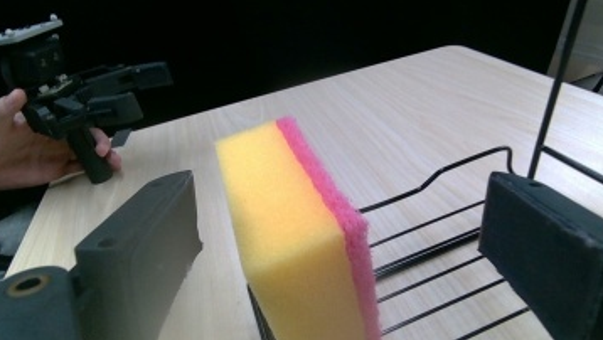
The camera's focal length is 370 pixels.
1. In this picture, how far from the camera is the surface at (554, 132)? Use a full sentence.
The distance from the camera to the surface at (554, 132) is 0.338 meters.
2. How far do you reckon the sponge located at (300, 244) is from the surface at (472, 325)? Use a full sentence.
The sponge located at (300, 244) and the surface at (472, 325) sit about 0.170 meters from each other.
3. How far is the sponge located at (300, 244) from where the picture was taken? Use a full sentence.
Looking through the camera, the sponge located at (300, 244) is about 0.082 meters away.
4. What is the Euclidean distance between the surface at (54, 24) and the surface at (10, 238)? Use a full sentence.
The surface at (54, 24) and the surface at (10, 238) are 1.535 meters apart.
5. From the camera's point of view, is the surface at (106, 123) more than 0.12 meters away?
Yes
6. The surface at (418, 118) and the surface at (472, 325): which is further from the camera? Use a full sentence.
Between the surface at (472, 325) and the surface at (418, 118), the one that lies farther from the camera is the surface at (418, 118).
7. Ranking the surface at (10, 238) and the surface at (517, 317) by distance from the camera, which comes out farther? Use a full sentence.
Measured from the camera, the farther of the surface at (10, 238) and the surface at (517, 317) is the surface at (10, 238).
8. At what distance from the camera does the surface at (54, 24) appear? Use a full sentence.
Measured from the camera, the surface at (54, 24) is 0.337 meters away.
